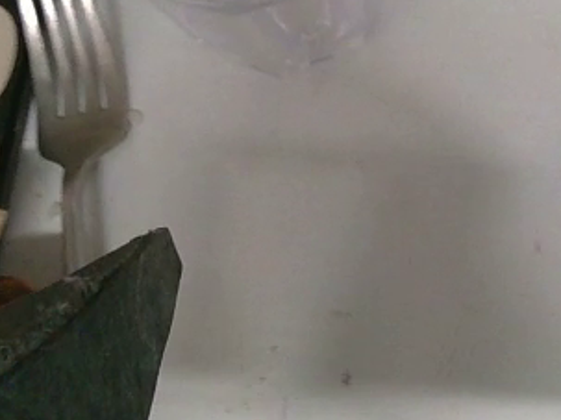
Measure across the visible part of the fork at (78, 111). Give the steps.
Physical size ≈ 2.5 cm
Edges: (38, 118), (129, 103)
Size in the image = sqrt((129 - 38)^2 + (118 - 103)^2) = 92 px
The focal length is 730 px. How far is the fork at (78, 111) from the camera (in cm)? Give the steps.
Distance = focal length * physical size / size in the image = 730 * 2.5 / 92 = 19.8 cm
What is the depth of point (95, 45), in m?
0.20
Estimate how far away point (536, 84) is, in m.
0.19
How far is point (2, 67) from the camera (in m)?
0.20
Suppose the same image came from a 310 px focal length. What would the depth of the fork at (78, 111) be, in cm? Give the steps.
Distance = focal length * physical size / size in the image = 310 * 2.5 / 92 = 8.4 cm
